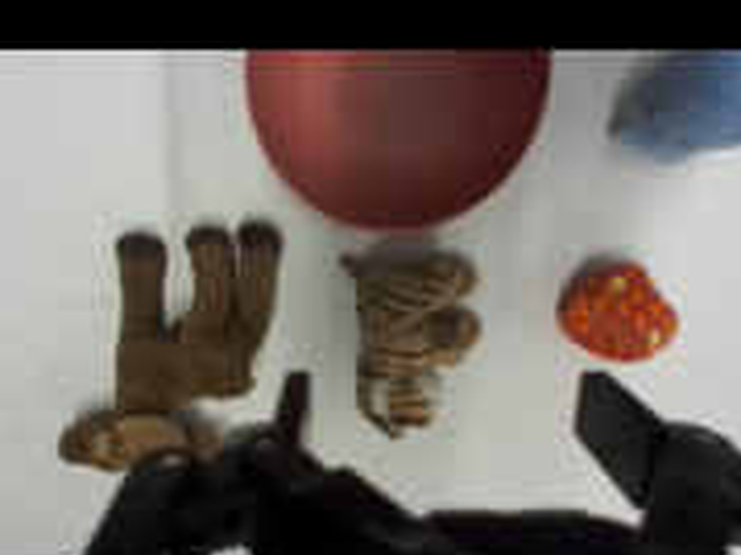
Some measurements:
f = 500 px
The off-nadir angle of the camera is 15 deg.
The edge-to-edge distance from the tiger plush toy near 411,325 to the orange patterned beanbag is 6 centimetres.
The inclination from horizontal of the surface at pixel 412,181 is 52 deg.
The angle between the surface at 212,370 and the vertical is 87 deg.
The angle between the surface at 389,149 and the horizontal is 8 deg.
